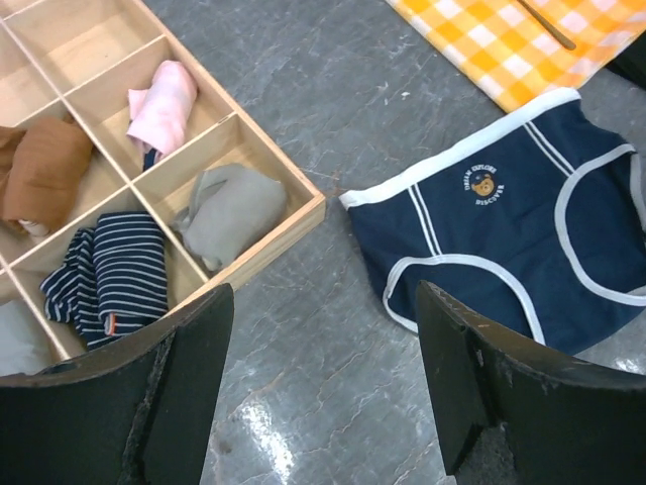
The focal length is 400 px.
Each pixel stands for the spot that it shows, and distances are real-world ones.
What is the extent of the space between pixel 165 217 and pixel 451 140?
0.285 meters

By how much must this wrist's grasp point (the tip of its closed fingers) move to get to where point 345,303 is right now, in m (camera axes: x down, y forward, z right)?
(0.033, 0.196, 0.017)

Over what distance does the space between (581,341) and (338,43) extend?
377 mm

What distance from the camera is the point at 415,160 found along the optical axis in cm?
38.9

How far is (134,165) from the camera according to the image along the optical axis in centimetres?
37.4

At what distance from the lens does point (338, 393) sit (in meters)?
0.323

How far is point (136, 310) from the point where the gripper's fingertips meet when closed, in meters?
0.199

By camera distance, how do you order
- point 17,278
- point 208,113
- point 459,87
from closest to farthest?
1. point 17,278
2. point 208,113
3. point 459,87

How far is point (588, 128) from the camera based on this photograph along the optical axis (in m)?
0.385

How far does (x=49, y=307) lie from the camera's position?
295 millimetres

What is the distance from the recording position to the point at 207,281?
29.7 cm

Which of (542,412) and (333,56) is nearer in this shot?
(542,412)

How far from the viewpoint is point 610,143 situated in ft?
1.244

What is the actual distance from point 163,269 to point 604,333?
0.376m

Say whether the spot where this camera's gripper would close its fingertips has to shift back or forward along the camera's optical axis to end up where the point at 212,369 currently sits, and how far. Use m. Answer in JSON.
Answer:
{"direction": "back", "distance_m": 0.027}

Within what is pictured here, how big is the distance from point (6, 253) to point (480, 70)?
47.1cm

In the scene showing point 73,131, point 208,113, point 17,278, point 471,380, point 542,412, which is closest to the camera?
point 542,412

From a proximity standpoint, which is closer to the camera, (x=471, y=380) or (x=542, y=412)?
(x=542, y=412)

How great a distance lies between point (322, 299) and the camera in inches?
13.60

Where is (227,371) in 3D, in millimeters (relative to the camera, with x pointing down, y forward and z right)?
(105, 325, -83)

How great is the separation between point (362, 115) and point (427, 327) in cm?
31.4

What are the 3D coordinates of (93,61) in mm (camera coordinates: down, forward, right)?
(-191, 408, -246)

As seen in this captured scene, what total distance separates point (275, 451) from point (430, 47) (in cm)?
42.5

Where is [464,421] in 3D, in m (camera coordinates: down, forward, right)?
(0.044, 0.096, 0.033)

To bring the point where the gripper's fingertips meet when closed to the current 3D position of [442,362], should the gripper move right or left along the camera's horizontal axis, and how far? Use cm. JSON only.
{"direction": "right", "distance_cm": 3.5}

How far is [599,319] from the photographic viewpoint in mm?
341

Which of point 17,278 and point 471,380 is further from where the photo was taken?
point 17,278
